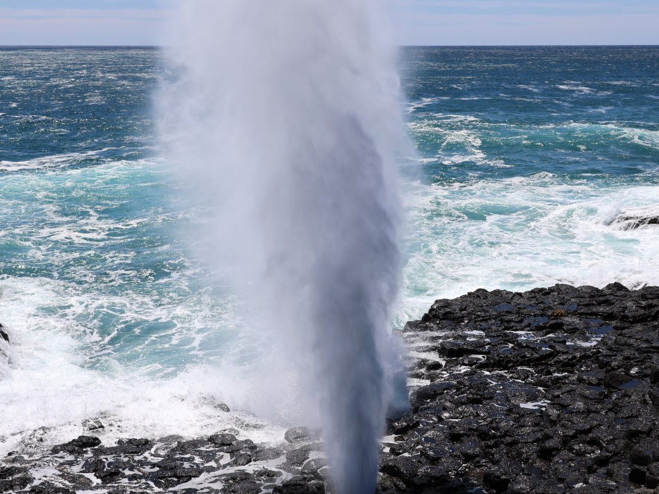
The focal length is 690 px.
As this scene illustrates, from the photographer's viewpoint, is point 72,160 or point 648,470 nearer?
point 648,470

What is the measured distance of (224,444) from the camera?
15958 mm

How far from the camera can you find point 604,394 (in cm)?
1607

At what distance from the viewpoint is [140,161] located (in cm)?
5287

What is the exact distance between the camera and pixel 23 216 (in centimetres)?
3753

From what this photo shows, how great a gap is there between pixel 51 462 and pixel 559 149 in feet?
157

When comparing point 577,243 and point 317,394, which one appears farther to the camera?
point 577,243

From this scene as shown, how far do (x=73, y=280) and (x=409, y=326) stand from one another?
571 inches

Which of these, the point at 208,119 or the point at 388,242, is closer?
the point at 388,242

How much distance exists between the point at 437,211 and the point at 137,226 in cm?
1586

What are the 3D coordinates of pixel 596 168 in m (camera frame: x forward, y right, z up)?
(47.18, 18.50, 5.41)

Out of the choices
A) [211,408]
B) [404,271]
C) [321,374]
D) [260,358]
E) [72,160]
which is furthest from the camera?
[72,160]

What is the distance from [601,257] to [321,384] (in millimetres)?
17777

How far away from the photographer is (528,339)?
19.9m

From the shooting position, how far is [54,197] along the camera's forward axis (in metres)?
41.9

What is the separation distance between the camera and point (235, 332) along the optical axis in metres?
23.5

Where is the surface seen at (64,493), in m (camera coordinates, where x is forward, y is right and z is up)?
(14.29, -5.37, -5.01)

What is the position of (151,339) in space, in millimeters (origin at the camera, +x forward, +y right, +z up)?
(22961, -5862, -3030)

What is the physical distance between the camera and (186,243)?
109 ft

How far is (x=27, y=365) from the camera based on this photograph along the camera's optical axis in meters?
21.4

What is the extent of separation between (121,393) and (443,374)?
8.67m

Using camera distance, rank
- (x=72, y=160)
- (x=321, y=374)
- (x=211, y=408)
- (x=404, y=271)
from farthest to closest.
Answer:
1. (x=72, y=160)
2. (x=404, y=271)
3. (x=211, y=408)
4. (x=321, y=374)

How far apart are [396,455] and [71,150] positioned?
50.8 m
